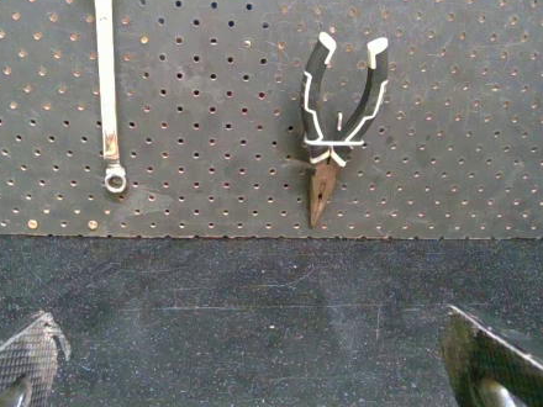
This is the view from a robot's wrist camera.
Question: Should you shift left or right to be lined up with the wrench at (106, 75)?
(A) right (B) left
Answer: (B) left

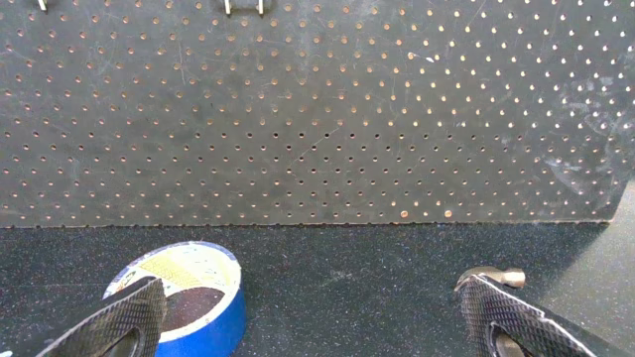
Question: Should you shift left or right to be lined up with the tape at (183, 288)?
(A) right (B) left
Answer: (B) left

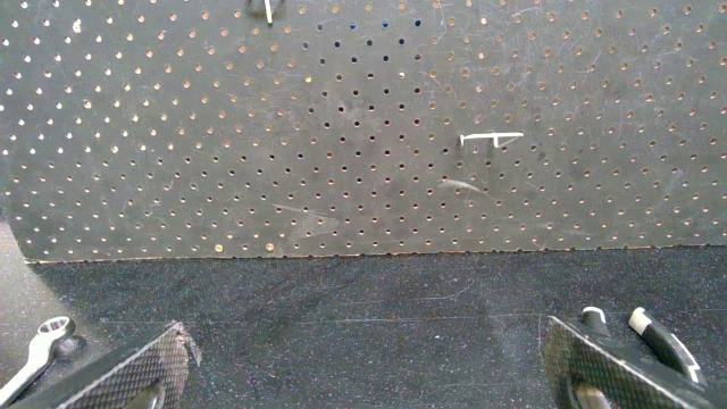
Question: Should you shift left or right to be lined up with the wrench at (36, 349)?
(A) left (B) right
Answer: (A) left

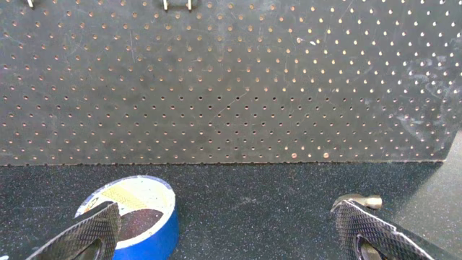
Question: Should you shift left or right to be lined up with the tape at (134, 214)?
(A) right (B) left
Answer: (B) left

